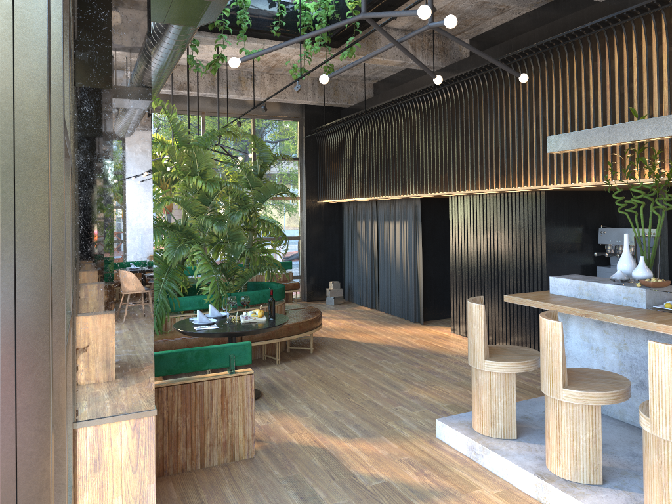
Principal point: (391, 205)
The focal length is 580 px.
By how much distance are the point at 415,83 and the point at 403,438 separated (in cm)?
624

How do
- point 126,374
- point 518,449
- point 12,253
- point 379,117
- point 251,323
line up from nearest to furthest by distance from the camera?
point 12,253 → point 126,374 → point 518,449 → point 251,323 → point 379,117

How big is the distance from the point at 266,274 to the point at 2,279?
7.95 meters

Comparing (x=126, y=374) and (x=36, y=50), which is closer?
(x=36, y=50)

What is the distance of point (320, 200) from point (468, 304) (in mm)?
7830

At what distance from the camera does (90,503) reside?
2.93 m

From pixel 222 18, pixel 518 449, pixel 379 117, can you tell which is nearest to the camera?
pixel 518 449

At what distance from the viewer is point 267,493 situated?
3.76 metres

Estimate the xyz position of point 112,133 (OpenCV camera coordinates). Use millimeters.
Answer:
(-1441, -371, 3007)

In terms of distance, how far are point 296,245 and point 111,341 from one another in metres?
9.06

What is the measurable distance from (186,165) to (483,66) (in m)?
3.97

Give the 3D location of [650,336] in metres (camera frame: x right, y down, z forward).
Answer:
(1.91, 0.97, 4.30)

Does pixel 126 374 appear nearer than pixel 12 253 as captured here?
No

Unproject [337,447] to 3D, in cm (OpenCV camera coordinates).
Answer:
(-41, 186, 447)

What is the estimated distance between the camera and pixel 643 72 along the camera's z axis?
5.11 m

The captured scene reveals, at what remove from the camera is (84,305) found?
116 inches

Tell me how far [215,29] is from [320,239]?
579 centimetres

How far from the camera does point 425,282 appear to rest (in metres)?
9.60

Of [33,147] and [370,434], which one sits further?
[370,434]

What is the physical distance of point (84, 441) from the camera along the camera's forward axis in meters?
2.92

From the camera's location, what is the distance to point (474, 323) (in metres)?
4.32

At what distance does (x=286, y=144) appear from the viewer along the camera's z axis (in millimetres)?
11970

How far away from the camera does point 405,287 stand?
9.70m
